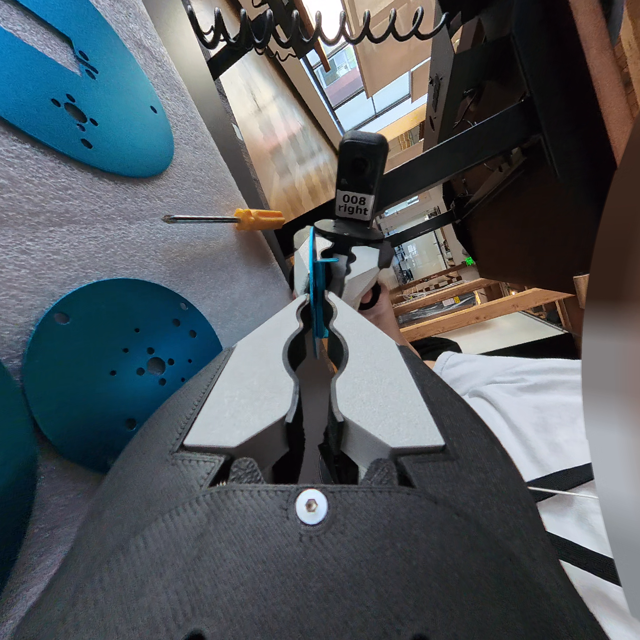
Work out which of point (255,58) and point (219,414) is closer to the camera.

Point (219,414)

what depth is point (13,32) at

0.109 meters

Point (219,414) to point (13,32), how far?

0.176 meters

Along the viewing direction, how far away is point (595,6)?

0.382 meters

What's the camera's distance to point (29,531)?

0.071 meters

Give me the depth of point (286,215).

2.329 meters

